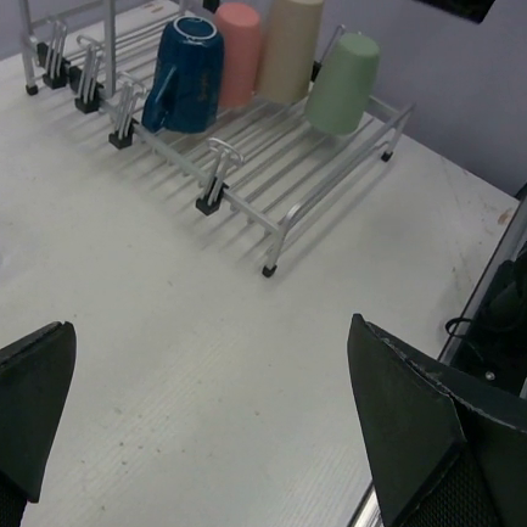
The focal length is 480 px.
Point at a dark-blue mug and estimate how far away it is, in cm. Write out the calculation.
Location: (180, 105)
Opposite edges: (176, 130), (195, 18)
Span in pixels = √((195 - 176)² + (130 - 18)²) = 114 px
Physical span ≈ 12.2 cm
Distance from the camera = focal length × physical span / span in pixels = 480 × 12.2 / 114 = 51.4 cm
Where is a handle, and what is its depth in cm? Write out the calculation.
Location: (156, 106)
Opposite edges: (147, 130), (176, 67)
Span in pixels = √((176 - 147)² + (130 - 67)²) = 69 px
Physical span ≈ 7.5 cm
Distance from the camera = focal length × physical span / span in pixels = 480 × 7.5 / 69 = 52.2 cm
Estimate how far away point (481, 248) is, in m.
0.62
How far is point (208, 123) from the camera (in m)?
0.58
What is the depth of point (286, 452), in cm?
42.1
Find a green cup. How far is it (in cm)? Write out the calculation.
Location: (337, 102)
Opposite edges: (318, 73), (369, 94)
Span in pixels = √((369 - 318)² + (94 - 73)²) = 55 px
Physical span ≈ 6.9 cm
Distance from the camera = focal length × physical span / span in pixels = 480 × 6.9 / 55 = 60.2 cm
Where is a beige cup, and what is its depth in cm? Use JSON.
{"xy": [296, 7], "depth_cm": 55.6}
